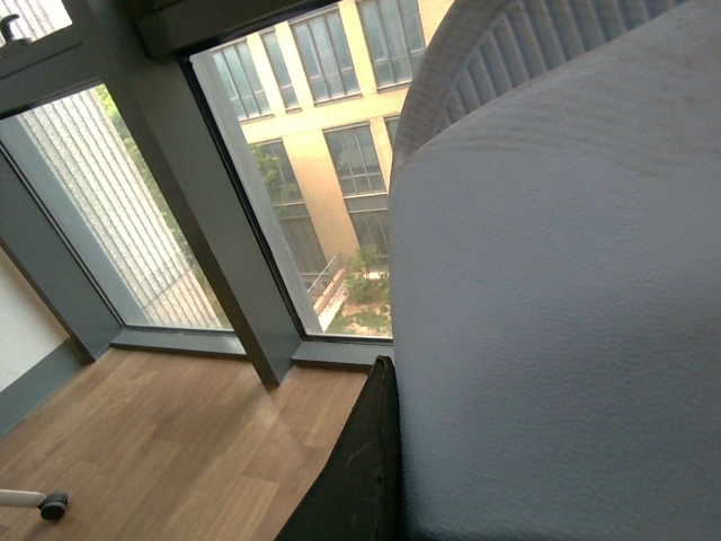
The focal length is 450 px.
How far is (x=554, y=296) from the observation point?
0.211ft

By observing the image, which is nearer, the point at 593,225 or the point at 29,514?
the point at 593,225

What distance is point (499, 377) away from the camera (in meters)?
0.066

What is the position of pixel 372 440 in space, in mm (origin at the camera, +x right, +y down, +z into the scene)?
(2, 25, 68)

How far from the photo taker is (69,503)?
1042mm

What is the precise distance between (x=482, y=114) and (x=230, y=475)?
1.054 metres

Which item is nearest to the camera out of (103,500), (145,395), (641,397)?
(641,397)

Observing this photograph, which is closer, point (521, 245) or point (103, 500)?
point (521, 245)

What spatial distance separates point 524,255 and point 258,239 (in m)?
1.079

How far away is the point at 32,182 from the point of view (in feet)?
4.723

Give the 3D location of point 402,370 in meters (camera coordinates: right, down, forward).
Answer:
(0.008, 0.017, 0.082)

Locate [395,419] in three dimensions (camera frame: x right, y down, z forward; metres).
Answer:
(0.006, 0.024, 0.076)

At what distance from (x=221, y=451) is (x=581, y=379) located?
3.631ft

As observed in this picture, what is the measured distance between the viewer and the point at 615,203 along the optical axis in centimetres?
6.4

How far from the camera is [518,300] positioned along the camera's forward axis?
67 millimetres

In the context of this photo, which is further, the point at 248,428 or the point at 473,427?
the point at 248,428

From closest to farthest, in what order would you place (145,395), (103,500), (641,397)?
(641,397) → (103,500) → (145,395)

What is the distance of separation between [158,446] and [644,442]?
4.093ft

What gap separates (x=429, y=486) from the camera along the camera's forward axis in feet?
0.232

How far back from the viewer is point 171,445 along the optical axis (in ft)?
3.609

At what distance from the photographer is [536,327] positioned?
0.064 metres

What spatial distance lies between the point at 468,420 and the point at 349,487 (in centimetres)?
2.0
